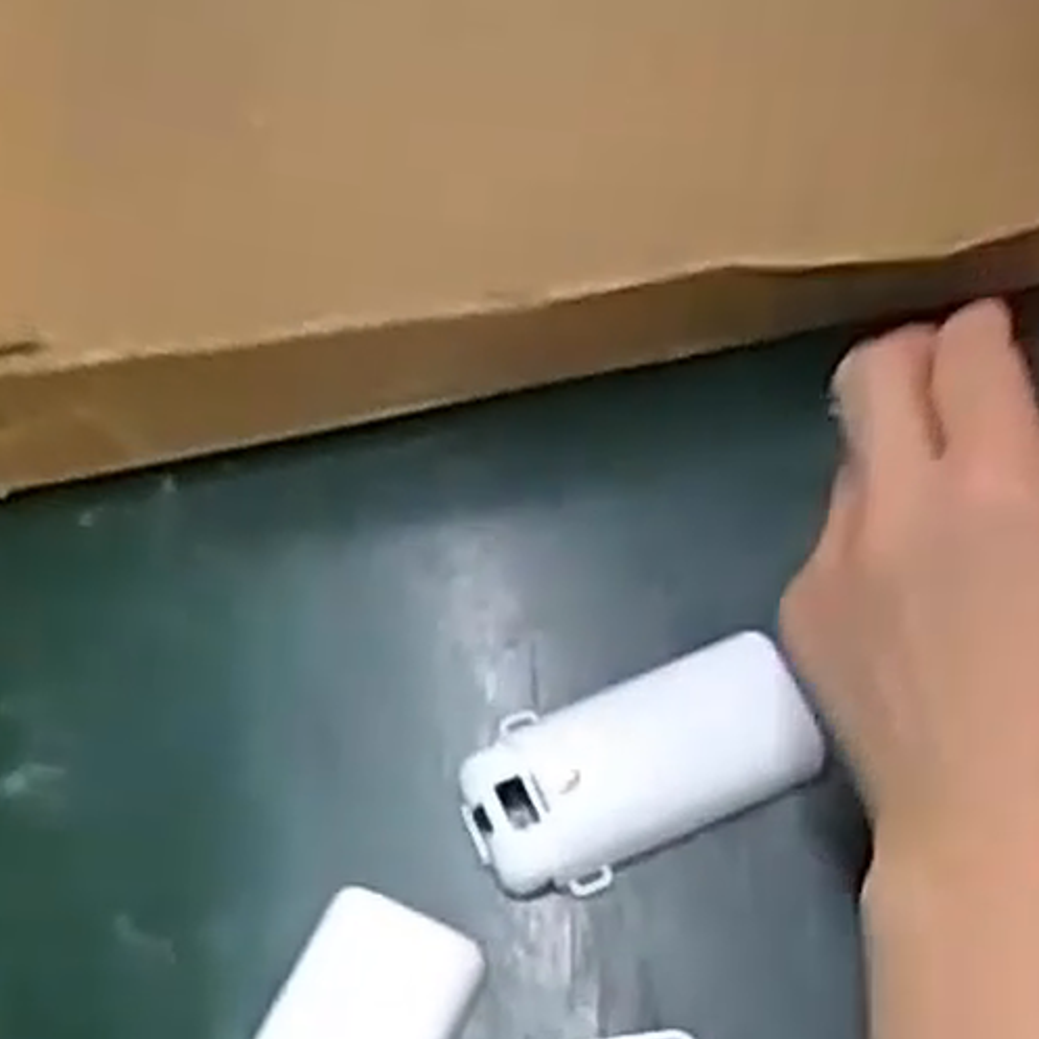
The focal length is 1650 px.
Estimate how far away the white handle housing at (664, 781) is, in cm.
43.5
